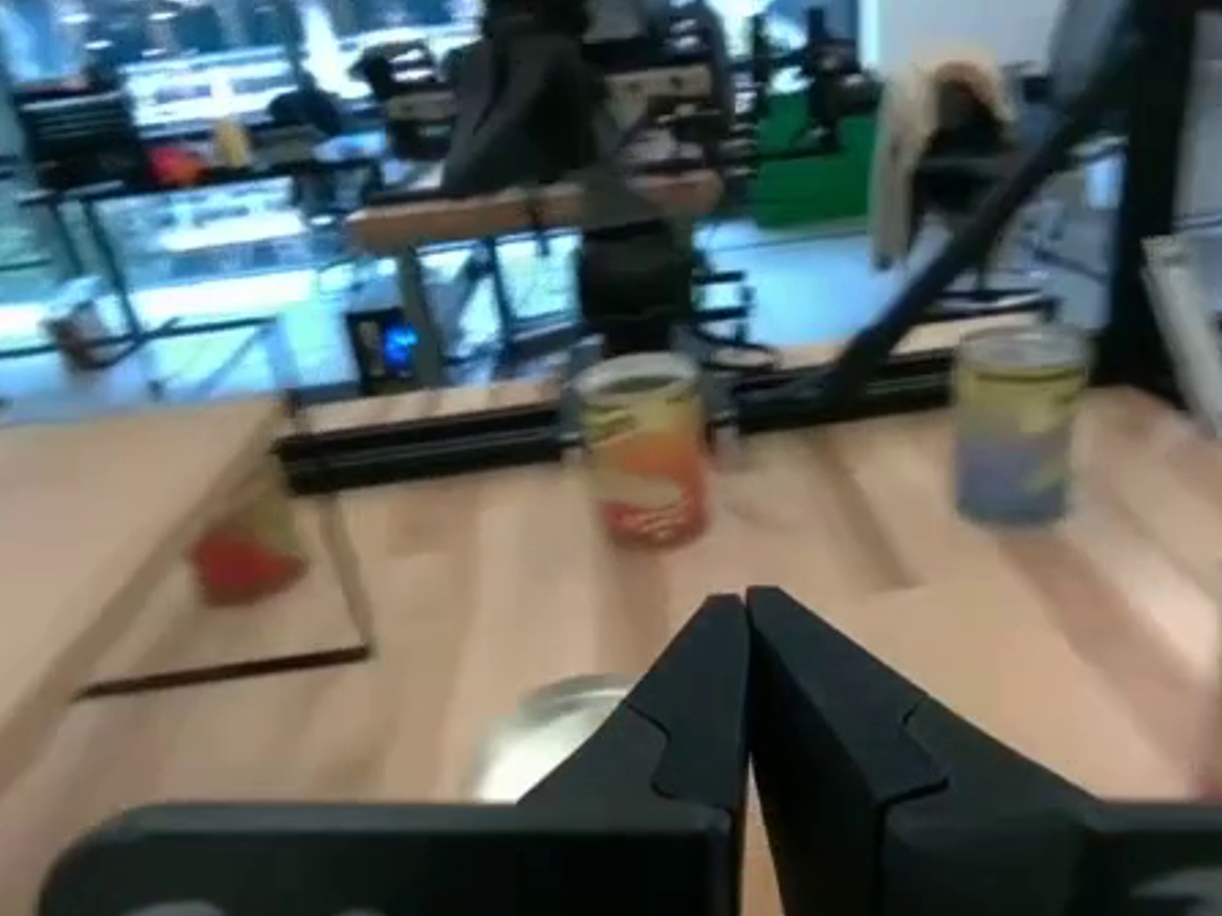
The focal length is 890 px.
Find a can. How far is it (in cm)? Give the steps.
Pixel: (638, 395)
Edges: (634, 357), (657, 544)
Size in the image = sqrt((657 - 634)^2 + (544 - 357)^2) = 188 px
Actual size ≈ 10.9 cm
Depth = focal length * actual size / size in the image = 890 * 10.9 / 188 = 51.6 cm
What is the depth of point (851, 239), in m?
4.10
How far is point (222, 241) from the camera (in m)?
3.55
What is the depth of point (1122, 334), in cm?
64.2
